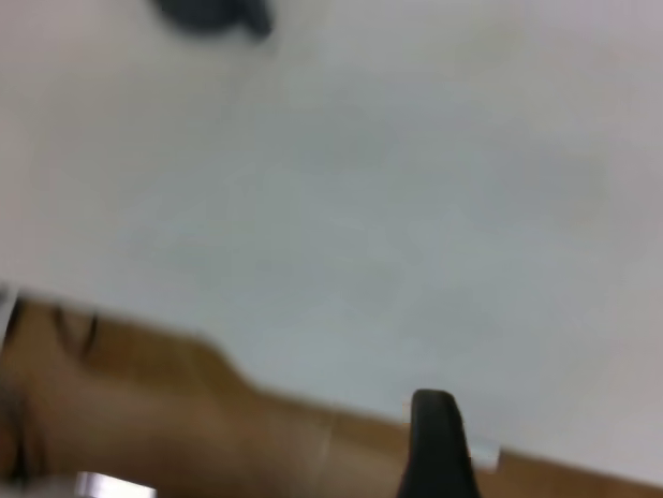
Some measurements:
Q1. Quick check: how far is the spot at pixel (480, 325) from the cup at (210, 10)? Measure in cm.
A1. Roughly 30.6 cm.

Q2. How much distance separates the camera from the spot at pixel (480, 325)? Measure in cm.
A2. It's about 46.8 cm away.

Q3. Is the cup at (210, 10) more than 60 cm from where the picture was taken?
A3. no

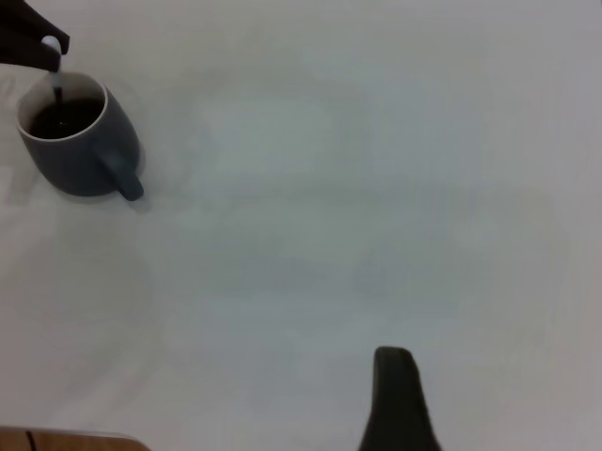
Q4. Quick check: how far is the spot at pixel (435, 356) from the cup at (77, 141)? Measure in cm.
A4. Roughly 35.0 cm.

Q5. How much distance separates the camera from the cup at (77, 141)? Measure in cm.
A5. It's about 49.1 cm away.

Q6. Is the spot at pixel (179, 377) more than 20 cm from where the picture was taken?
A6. yes

